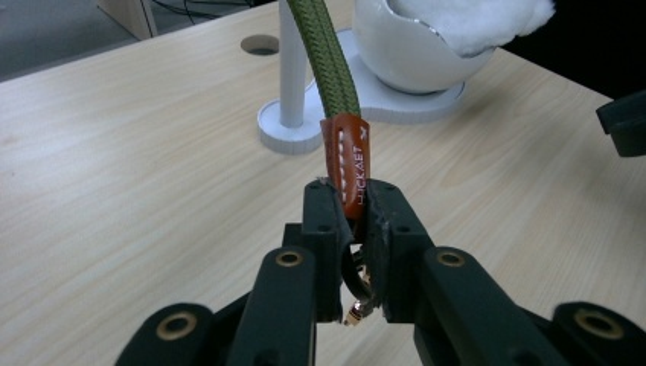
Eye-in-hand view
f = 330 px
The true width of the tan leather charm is 1.1 cm.
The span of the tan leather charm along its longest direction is 2.9 cm.
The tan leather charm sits 9.1 cm from the camera.
